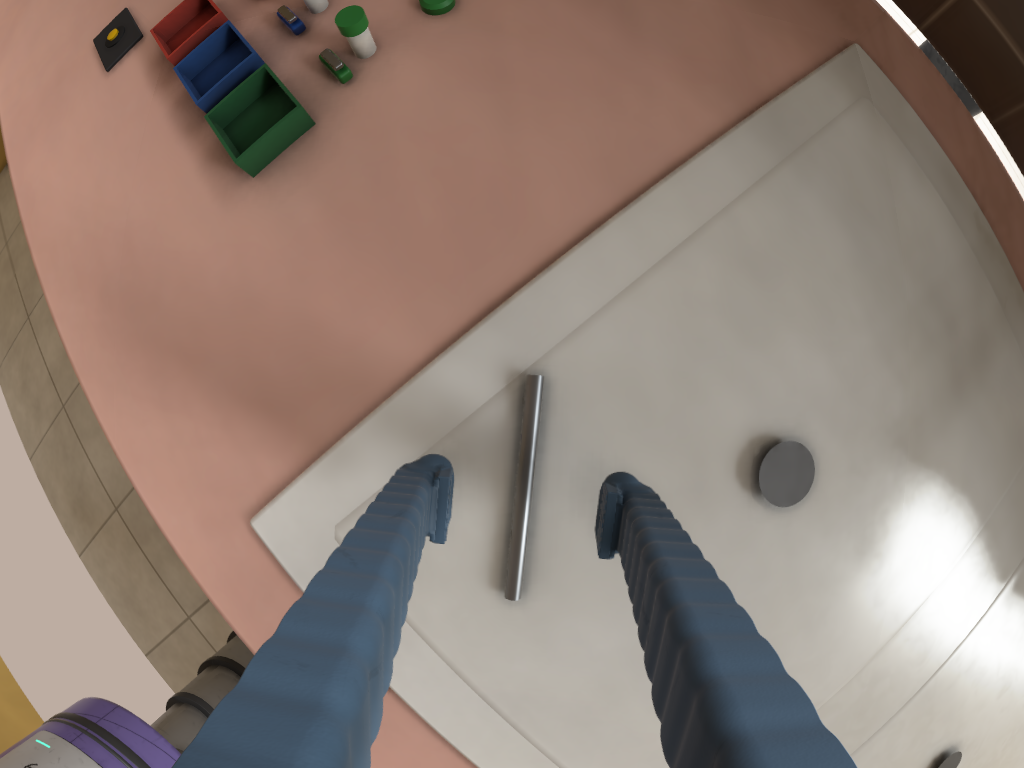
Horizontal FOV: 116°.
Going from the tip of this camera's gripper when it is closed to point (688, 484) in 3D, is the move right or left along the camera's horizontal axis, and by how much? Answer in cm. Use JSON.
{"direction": "right", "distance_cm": 12.0}

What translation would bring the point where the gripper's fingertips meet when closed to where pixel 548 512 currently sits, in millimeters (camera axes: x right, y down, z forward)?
(18, 19, 54)

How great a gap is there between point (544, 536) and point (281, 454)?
209mm

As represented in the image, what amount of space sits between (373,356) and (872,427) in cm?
40.3

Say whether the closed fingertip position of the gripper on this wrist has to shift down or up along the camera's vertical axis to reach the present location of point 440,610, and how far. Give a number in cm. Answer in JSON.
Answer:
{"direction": "down", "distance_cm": 9.7}

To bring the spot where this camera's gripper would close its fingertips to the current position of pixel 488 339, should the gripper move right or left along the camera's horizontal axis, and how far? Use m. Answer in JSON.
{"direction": "left", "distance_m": 0.024}

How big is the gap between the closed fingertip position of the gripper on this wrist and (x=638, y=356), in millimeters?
133

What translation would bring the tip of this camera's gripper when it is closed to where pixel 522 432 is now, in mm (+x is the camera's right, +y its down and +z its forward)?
(-1, -39, 47)

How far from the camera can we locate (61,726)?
1.140 ft

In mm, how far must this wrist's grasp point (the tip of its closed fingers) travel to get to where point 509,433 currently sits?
68

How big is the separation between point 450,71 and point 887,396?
0.454 m

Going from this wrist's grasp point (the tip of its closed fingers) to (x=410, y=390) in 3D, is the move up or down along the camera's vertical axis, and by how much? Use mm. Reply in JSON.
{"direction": "up", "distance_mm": 67}

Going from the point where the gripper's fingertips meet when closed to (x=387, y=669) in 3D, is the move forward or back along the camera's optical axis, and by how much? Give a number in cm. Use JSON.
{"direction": "back", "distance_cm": 18.3}

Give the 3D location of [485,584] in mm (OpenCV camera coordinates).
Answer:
(-19, 146, 349)

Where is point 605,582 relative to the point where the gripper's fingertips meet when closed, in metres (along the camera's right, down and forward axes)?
(0.060, 0.073, 0.052)

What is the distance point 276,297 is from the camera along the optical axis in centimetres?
36.5

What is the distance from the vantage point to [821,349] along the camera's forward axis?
34.5 cm

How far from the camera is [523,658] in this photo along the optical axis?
34.7 centimetres

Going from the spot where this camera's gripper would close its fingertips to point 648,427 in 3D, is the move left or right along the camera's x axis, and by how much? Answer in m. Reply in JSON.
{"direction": "right", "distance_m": 0.088}

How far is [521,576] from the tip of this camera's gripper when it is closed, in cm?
7.7
